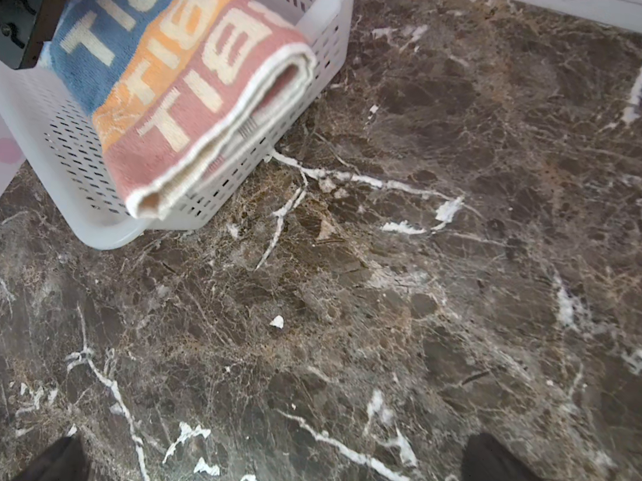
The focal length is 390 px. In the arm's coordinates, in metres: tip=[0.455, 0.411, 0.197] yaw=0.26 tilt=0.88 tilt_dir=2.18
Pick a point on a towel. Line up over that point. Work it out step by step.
Towel: at (187, 68)
Spot straight below the gripper: (375, 409)
Gap right in the picture ≈ -0.080 m
Gap up in the picture ≈ 0.187 m
Picture right, in the arm's axes = (cos(yaw), sin(yaw)) = (cos(0.26), sin(0.26)) = (0.966, 0.257)
Picture up, in the arm's axes = (-sin(yaw), cos(yaw)) = (-0.257, 0.966)
Move = gap right * picture right + gap up * picture up = -0.080 * (0.966, 0.257) + 0.187 * (-0.257, 0.966) = (-0.125, 0.160) m
Target = tip + move = (0.455, 0.411) + (-0.125, 0.160) = (0.330, 0.571) m
Distance to move = sqrt((-0.125)^2 + 0.160^2) = 0.203 m
Lined up before the move (within 0.02 m)? 0.203 >= 0.02, so no
